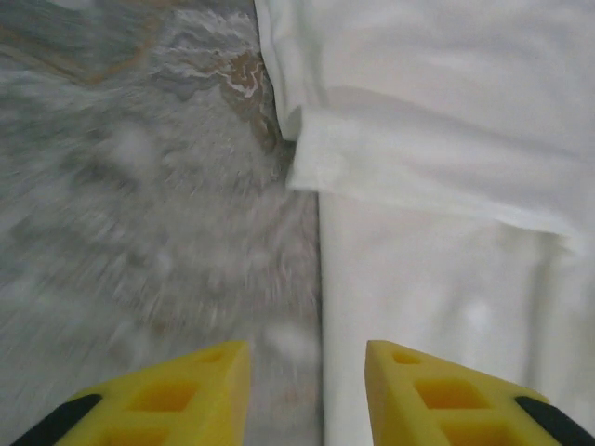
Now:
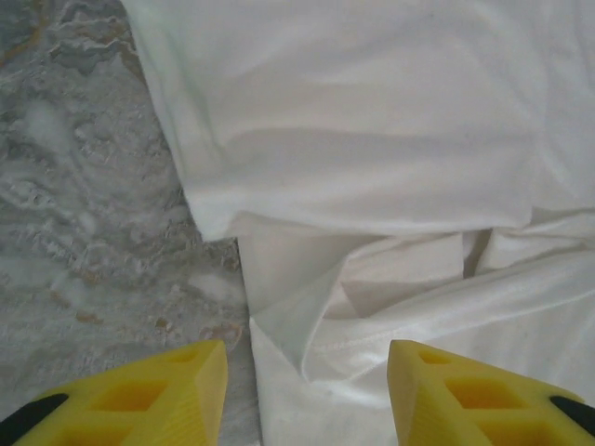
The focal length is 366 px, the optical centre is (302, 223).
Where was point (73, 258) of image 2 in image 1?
[142, 305]
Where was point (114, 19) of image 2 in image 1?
[218, 52]
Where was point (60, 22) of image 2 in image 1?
[165, 47]
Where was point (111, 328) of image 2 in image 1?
hidden
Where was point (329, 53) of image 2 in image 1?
[408, 113]
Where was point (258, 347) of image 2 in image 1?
[331, 419]
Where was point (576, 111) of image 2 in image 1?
out of view
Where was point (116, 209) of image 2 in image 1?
[196, 250]
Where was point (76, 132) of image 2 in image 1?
[165, 159]
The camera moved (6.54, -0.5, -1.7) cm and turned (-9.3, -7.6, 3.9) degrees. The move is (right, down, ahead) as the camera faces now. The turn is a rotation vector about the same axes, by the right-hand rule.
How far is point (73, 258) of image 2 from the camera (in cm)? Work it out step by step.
In image 1: (142, 305)
Lens distortion: small
With the camera's turn undone = (142, 305) rotated by (9.3, 7.6, -3.9) degrees = (204, 250)
Disparity in x = 204 - 73 = 131 px
Pixels from centre = 204 - 302 = -98 px
Depth = (focal length × move right - pixels from centre × move ahead) / disparity = (366 × 6.54 - (-98) × (-1.7)) / 131 = (2393.64 - 166.6) / 131 = 2227.04 / 131 = 17.0 cm
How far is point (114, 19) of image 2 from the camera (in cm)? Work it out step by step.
In image 1: (218, 52)
Lens distortion: small
With the camera's turn undone = (218, 52) rotated by (9.3, 7.6, -3.9) degrees = (248, -16)
Disparity in x = 248 - 114 = 134 px
Pixels from centre = 248 - 302 = -54 px
Depth = (focal length × move right - pixels from centre × move ahead) / disparity = (366 × 6.54 - (-54) × (-1.7)) / 134 = (2393.64 - 91.8) / 134 = 2301.84 / 134 = 17.2 cm
